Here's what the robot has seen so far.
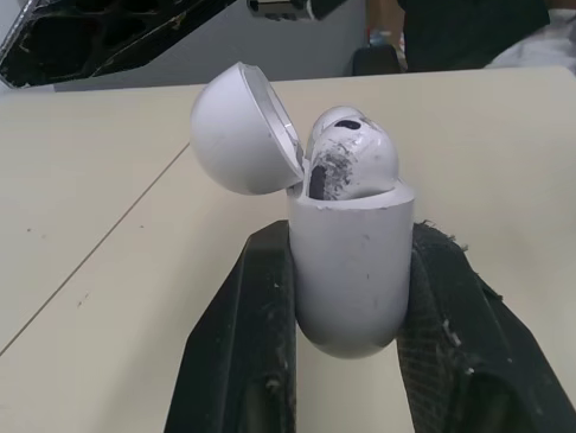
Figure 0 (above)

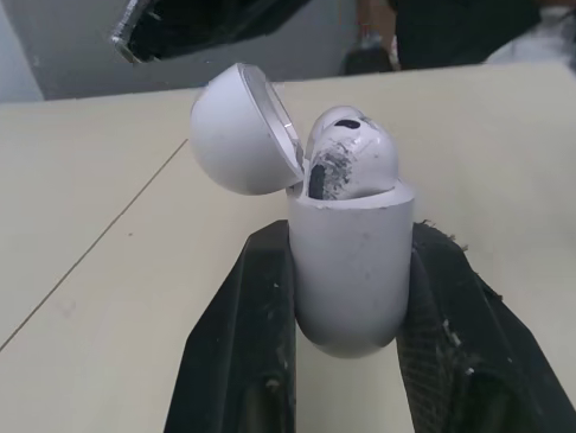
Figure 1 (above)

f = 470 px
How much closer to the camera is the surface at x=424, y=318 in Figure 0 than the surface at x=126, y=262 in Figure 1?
23.0 cm

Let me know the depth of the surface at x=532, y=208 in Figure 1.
Roughly 27.5 cm

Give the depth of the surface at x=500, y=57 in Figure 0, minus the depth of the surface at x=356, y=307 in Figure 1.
83.0 cm

